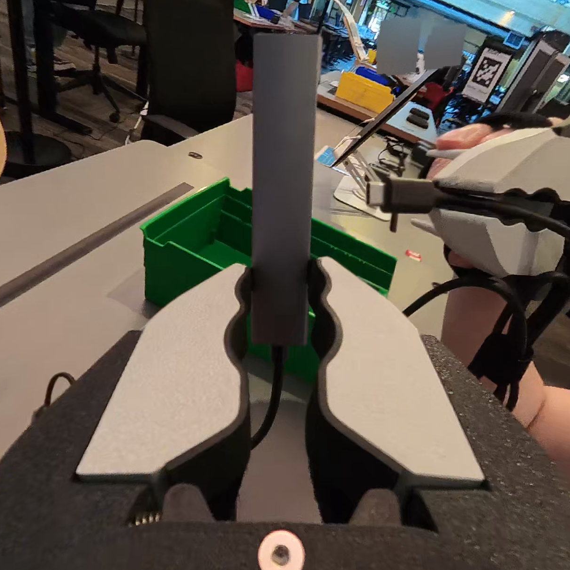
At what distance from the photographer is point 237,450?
7.1cm

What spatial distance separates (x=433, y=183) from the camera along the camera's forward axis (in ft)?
0.456

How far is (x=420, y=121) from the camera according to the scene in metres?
2.107

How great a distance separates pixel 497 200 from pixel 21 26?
2105mm

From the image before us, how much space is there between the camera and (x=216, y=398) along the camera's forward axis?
7.6cm

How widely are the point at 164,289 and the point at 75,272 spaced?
0.388 ft

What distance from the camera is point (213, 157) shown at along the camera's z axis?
0.958 metres

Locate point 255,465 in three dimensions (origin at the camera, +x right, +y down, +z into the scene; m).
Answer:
(-0.027, 0.166, 0.343)

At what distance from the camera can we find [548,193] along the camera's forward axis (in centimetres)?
16.8

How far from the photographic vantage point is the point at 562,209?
0.196 m

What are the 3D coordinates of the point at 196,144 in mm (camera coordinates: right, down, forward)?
(-231, -364, 994)

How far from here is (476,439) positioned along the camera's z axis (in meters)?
0.068

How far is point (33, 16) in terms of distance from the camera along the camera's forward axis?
2223mm

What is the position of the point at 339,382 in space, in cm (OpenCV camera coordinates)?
(1.1, 2.1, 8.0)
